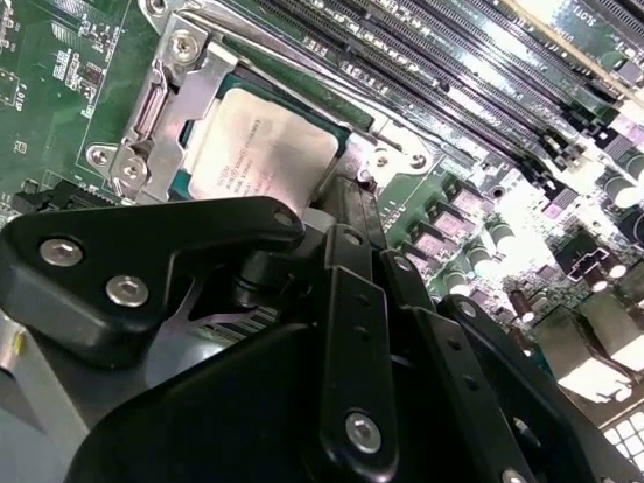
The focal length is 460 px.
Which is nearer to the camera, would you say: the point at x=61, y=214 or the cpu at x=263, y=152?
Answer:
the point at x=61, y=214
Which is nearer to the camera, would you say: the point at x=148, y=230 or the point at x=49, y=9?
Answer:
the point at x=148, y=230
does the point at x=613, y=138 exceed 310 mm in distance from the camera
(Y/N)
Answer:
N
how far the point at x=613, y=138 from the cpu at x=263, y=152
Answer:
105 mm
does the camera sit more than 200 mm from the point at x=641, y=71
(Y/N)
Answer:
N
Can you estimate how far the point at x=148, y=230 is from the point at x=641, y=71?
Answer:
148 mm
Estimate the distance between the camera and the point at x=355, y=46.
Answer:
136 mm
